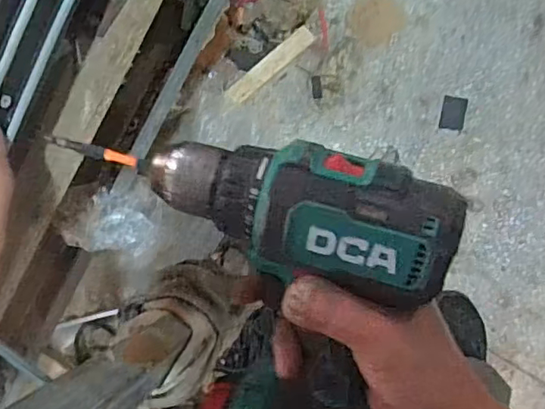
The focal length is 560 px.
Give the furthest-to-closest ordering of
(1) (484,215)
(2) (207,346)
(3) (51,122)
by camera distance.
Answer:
1. (1) (484,215)
2. (2) (207,346)
3. (3) (51,122)

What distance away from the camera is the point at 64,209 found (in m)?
0.746

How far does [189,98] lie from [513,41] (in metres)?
0.689

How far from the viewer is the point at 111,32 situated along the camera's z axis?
1.355 ft

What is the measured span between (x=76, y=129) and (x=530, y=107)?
103.1 centimetres

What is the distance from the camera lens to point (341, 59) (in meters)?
1.209

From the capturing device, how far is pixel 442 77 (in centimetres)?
119.8

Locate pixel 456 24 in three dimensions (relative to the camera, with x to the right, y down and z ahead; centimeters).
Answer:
(39.0, -38.2, 118.8)

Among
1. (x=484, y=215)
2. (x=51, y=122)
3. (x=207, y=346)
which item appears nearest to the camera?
(x=51, y=122)

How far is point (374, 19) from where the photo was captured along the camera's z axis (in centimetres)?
120.5

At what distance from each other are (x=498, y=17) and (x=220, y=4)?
0.695 m

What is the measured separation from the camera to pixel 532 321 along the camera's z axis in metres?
1.168

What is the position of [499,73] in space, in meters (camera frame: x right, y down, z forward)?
(0.480, -0.277, 1.178)

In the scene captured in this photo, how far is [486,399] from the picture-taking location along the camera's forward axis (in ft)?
0.968

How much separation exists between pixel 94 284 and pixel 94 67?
0.895 m

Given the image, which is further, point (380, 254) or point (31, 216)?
point (31, 216)

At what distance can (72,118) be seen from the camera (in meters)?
0.421

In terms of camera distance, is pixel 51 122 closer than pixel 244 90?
Yes

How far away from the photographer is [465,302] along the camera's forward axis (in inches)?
47.26

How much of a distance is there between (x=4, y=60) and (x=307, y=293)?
0.667ft

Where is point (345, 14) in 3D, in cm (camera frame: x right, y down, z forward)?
(16.0, -41.6, 122.0)

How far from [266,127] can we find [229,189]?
971 millimetres

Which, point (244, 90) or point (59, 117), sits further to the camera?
point (244, 90)
